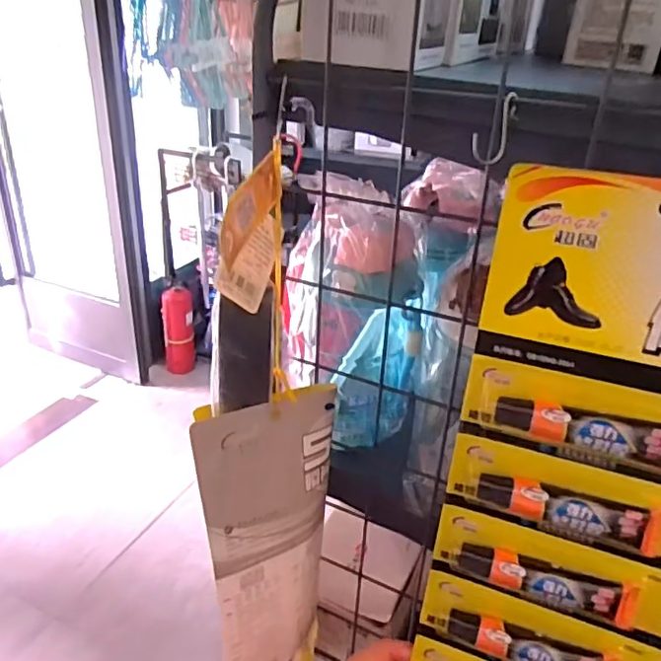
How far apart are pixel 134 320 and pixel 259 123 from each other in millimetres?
2328

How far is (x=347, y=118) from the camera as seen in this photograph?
37.5cm

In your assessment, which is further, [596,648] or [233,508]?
[233,508]

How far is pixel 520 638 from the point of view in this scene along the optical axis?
0.353m

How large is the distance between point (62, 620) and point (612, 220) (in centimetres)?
191.1

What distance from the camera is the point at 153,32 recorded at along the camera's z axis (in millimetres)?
2340

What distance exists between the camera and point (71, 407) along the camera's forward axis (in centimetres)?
252.8

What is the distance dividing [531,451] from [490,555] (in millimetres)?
69

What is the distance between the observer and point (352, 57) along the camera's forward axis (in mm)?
346

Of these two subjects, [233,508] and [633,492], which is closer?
[633,492]

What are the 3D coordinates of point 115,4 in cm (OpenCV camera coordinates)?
(-79.5, -120.8, 220.8)

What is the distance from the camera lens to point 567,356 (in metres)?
0.313

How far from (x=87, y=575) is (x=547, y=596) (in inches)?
72.67

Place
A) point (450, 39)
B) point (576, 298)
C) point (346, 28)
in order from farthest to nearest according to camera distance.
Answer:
point (450, 39) → point (346, 28) → point (576, 298)

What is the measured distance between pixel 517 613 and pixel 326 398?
18.5 centimetres

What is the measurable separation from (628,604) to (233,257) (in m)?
0.296

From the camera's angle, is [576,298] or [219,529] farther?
[219,529]

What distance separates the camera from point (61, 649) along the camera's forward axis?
1622mm

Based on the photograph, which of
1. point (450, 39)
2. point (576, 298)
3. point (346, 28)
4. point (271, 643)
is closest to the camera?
point (576, 298)

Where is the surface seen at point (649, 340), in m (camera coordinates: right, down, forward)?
(0.159, 0.005, 0.297)

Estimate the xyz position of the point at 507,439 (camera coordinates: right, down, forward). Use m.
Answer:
(0.099, 0.061, 0.333)

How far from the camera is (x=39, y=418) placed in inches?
98.24

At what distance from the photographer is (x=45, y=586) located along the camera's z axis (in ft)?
5.906
